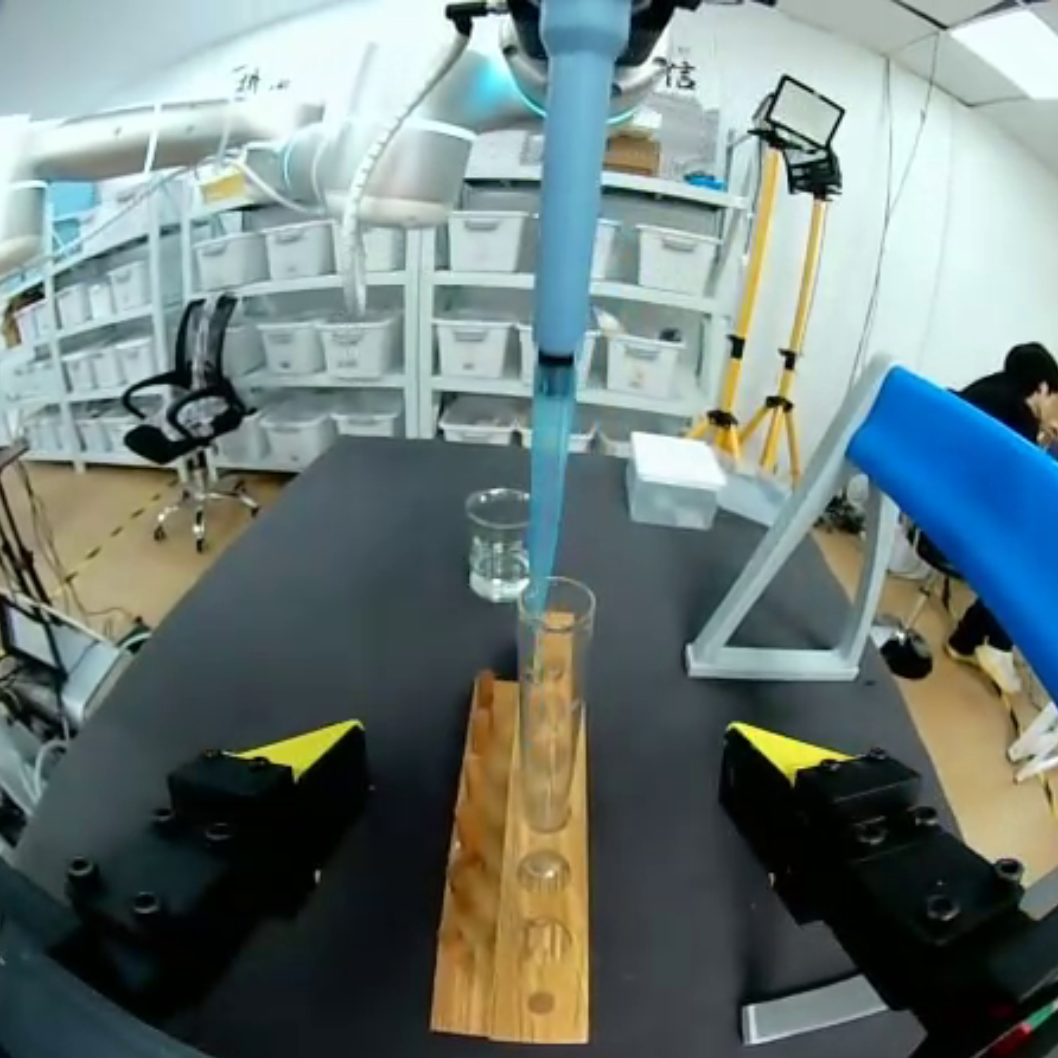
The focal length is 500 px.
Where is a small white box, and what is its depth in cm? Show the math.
Location: (677, 480)
Edges: (626, 475), (722, 489)
Apparent span = √((722 − 626)² + (489 − 475)²) = 97 px
Real span ≈ 11.3 cm
Depth = focal length × real span / apparent span = 500 × 11.3 / 97 = 58.2 cm
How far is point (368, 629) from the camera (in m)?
0.399
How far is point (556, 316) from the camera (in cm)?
9.0
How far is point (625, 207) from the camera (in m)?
1.744
